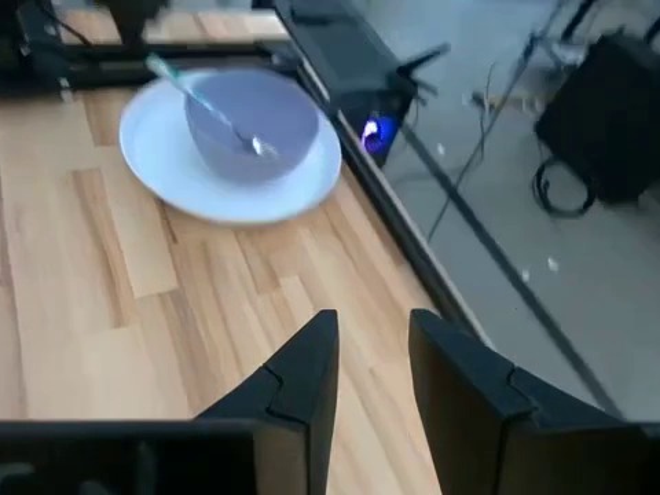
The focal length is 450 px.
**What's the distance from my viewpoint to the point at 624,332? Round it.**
1.7 meters

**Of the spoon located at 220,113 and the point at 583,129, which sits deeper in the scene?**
The point at 583,129

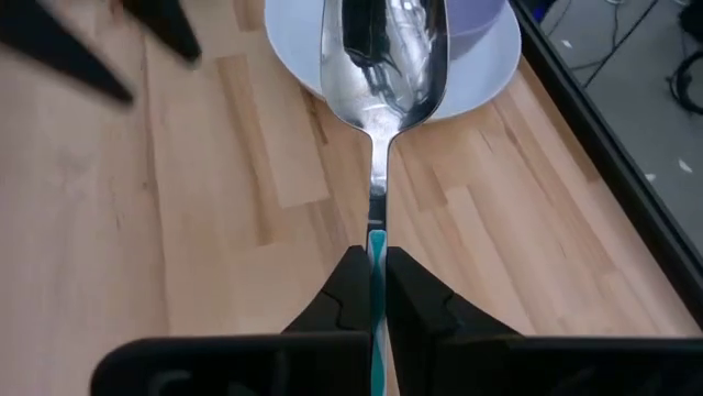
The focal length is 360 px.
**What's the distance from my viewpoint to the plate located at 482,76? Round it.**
0.3 meters

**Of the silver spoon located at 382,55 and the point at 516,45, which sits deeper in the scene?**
The point at 516,45

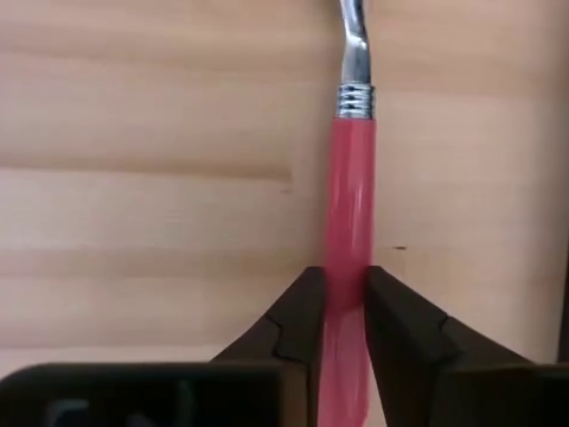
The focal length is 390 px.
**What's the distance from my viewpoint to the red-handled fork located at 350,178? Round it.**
0.1 meters

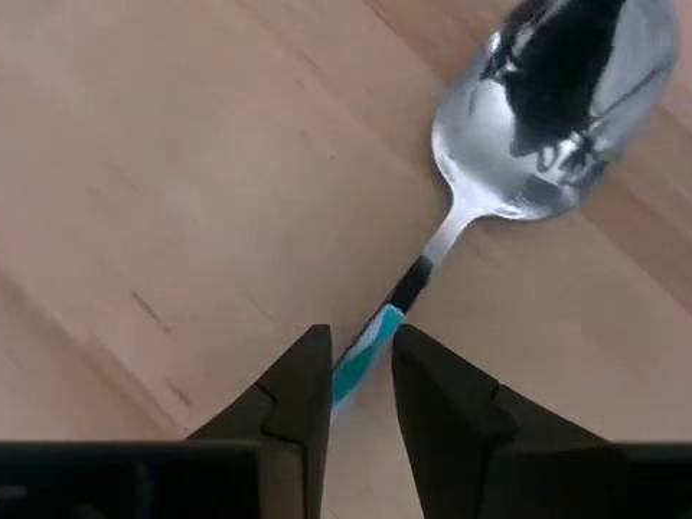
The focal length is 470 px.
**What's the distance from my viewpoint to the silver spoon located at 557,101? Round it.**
0.1 meters

